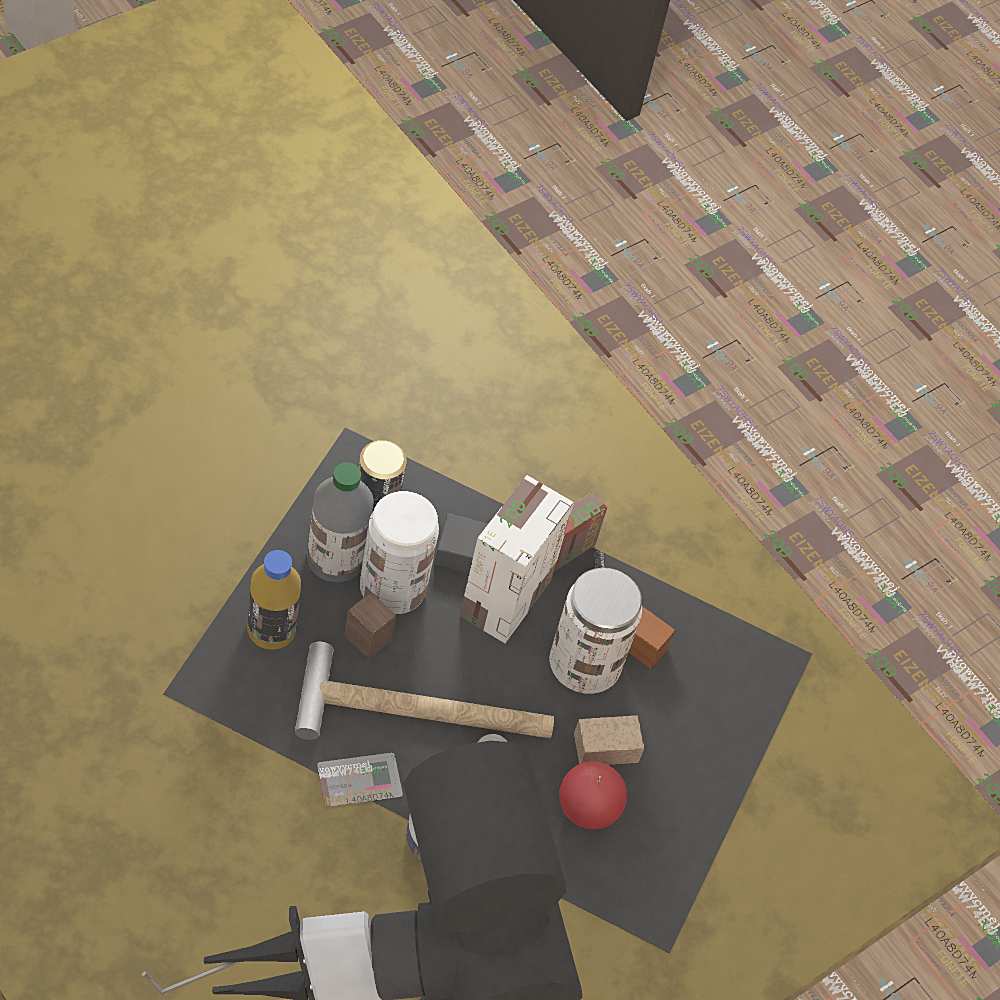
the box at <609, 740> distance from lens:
2.4 m
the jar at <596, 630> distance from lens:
2.4 m
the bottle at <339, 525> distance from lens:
2.4 m
